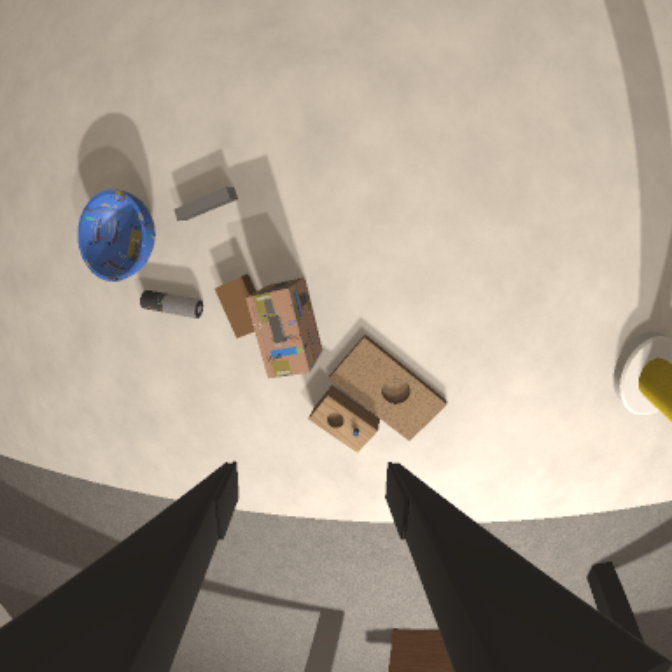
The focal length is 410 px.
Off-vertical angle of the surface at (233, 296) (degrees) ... 90
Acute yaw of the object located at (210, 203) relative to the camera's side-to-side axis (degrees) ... 17
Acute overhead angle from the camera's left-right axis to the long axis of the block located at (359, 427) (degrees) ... 35
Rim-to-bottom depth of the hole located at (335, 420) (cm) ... 1.0
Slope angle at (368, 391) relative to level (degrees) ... 0
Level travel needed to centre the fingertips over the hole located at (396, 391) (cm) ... 8.0
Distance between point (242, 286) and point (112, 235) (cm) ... 17.3
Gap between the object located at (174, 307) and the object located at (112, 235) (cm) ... 2.5
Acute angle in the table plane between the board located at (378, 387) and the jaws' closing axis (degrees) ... 36
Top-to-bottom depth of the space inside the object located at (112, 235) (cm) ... 3.9
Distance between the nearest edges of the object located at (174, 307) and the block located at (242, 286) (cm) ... 2.6
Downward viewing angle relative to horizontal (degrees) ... 70
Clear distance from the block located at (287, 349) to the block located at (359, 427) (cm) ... 3.9
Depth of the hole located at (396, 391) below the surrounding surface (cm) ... 0.8
